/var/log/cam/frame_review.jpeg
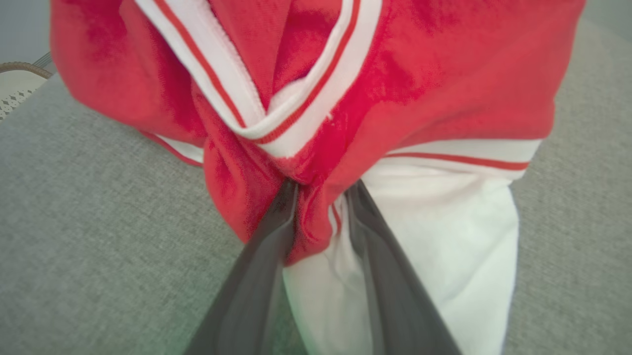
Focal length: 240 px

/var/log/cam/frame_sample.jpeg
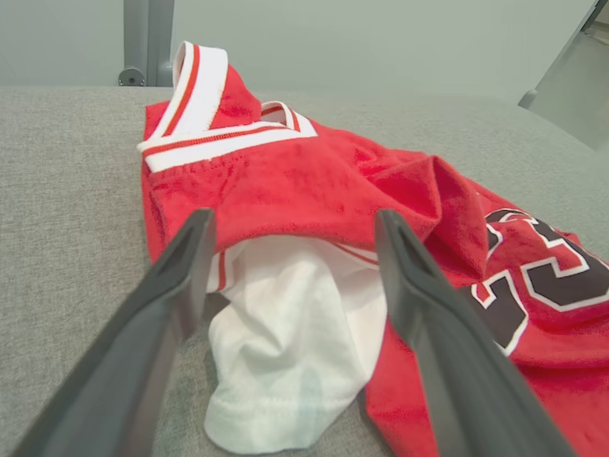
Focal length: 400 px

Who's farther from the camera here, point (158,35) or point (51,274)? point (158,35)
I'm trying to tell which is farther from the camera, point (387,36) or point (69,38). point (387,36)
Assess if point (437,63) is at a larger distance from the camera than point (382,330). yes
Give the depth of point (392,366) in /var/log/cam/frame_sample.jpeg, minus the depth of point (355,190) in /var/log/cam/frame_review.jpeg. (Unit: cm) 8.2
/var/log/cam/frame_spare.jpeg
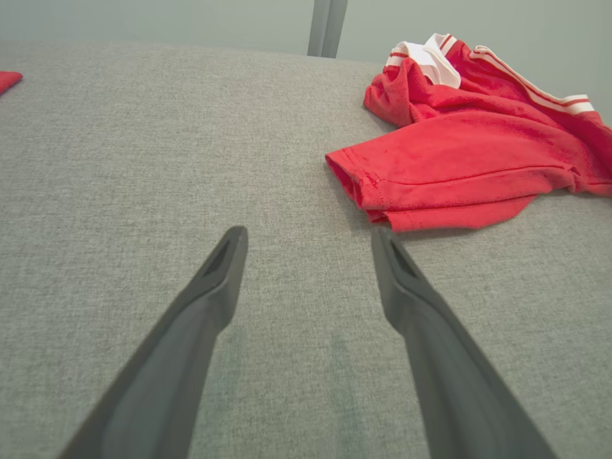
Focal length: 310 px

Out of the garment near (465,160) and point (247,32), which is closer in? garment near (465,160)
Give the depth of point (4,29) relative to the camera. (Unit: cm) 52.7
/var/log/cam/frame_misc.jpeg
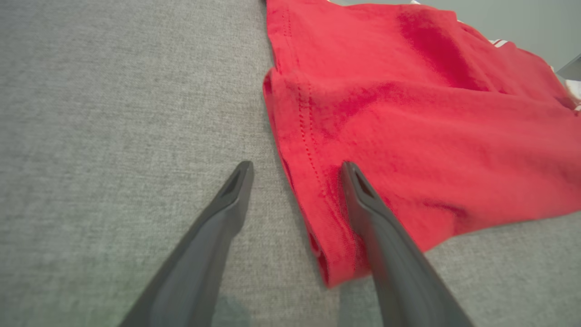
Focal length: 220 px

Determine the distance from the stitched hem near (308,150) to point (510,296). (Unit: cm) 11.7
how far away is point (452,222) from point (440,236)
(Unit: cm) 1.1
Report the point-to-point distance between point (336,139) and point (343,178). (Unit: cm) 2.4
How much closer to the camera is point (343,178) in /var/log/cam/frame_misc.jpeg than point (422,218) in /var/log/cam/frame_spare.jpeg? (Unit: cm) 7.8
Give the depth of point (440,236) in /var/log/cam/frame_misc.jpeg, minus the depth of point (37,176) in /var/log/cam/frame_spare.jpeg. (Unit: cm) -7.3
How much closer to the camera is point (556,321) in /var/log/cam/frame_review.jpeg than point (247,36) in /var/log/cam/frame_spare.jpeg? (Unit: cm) 53.3
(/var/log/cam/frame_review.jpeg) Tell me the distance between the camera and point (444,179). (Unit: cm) 10.4
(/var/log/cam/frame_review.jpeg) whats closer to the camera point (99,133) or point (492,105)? point (492,105)
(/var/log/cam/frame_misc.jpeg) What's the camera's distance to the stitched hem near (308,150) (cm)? 10.6
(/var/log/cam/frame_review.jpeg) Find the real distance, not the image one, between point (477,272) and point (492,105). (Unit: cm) 6.2
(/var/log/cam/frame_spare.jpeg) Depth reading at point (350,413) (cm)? 13.2
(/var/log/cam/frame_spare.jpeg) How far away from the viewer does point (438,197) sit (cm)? 18.4
